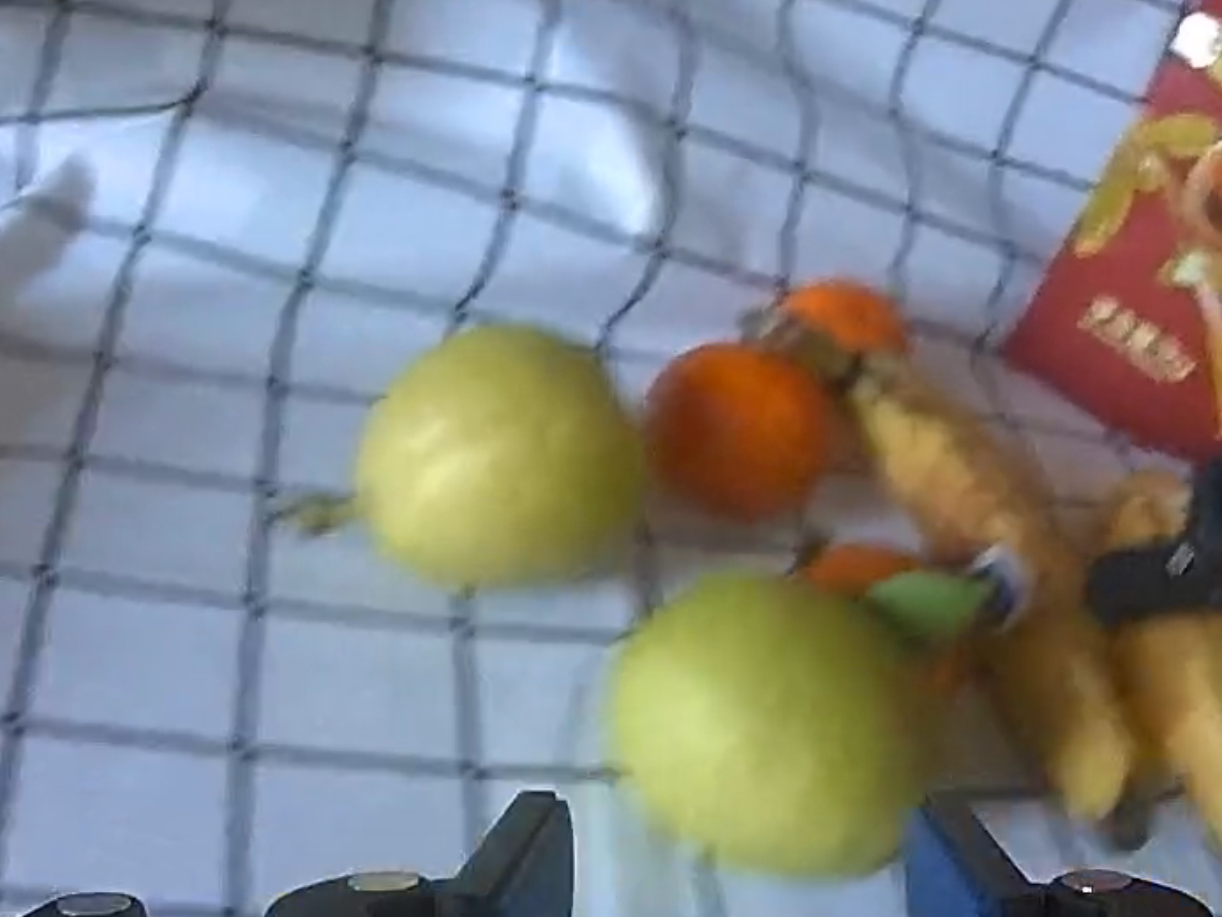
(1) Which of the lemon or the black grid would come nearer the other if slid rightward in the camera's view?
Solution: the black grid
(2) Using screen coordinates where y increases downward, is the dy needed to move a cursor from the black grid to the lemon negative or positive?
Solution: positive
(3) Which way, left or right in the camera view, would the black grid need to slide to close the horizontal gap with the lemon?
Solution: right
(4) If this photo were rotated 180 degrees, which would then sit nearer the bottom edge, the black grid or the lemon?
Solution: the black grid
